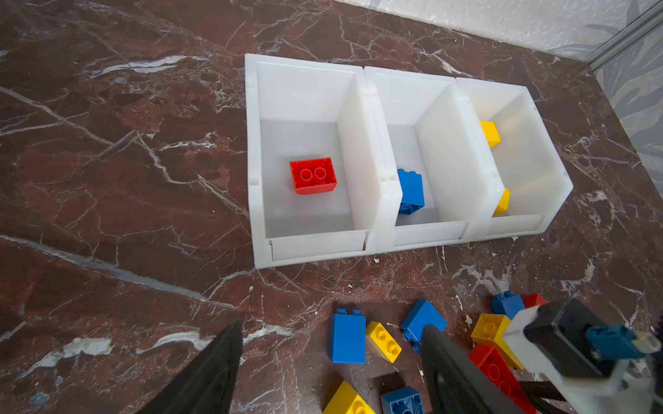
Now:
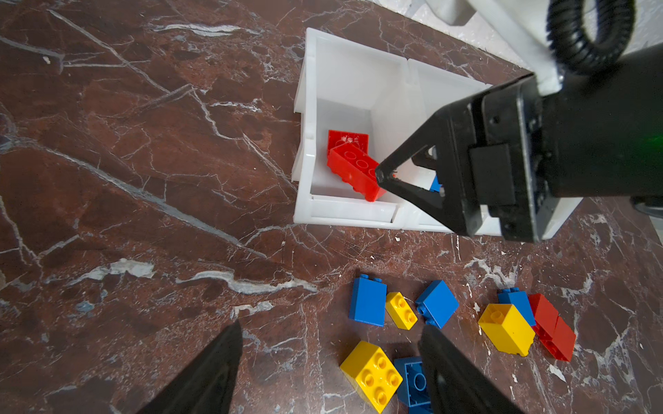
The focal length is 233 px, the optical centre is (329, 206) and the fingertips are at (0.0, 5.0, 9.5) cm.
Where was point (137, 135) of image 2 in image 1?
[81, 198]
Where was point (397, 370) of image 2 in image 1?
[381, 411]
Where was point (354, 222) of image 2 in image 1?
[322, 257]
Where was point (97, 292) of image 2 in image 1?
[51, 380]
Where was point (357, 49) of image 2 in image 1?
[304, 69]
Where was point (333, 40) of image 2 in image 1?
[276, 62]
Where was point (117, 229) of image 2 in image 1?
[68, 307]
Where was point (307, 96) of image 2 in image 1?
[249, 135]
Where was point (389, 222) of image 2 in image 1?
[361, 250]
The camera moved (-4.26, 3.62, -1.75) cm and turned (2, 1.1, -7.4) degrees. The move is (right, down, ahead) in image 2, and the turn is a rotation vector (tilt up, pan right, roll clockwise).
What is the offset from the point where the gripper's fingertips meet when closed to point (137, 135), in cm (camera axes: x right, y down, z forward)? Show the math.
In image 1: (81, 198)
Lens distortion: small
With the camera's turn undone = (81, 198) rotated by (-2, -1.1, 7.4) degrees = (75, 173)
Shift in x = 75 - 137 = -62 px
Pixels from centre = 75 - 329 = -254 px
Depth = (focal length * move right - pixels from centre * move ahead) / shift = (233 * (-4.26) - (-254) * (-1.75)) / (-62) = (-992.58 - 444.5) / (-62) = -1437.08 / (-62) = 23.2 cm
Right of the camera ≈ -19.2 cm
Down from the camera ≈ -6.6 cm
Offset = (right, down, depth) - fingertips = (-19.2, -6.6, 23.2) - (0.0, 5.0, 9.5) = (-19.2, -11.6, 13.7) cm
Between the fingers? no
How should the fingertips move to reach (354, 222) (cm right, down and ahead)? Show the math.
In image 1: (322, 257)
Lens distortion: small
With the camera's turn undone = (322, 257) rotated by (-2, -1.1, 7.4) degrees = (310, 264)
Shift in x = 310 - 354 = -44 px
Pixels from centre = 310 - 329 = -19 px
Depth = (focal length * move right - pixels from centre * move ahead) / shift = (233 * (-4.26) - (-19) * (-1.75)) / (-44) = (-992.58 - 33.25) / (-44) = -1025.83 / (-44) = 23.3 cm
Right of the camera = (x - centre x) * depth / focal length = (354 - 329) * 23.3 / 233 = 2.5 cm
Down from the camera = (y - centre y) * depth / focal length = (222 - 206) * 23.3 / 233 = 1.6 cm
Offset = (right, down, depth) - fingertips = (2.5, 1.6, 23.3) - (0.0, 5.0, 9.5) = (2.5, -3.4, 13.8) cm
Between the fingers? no
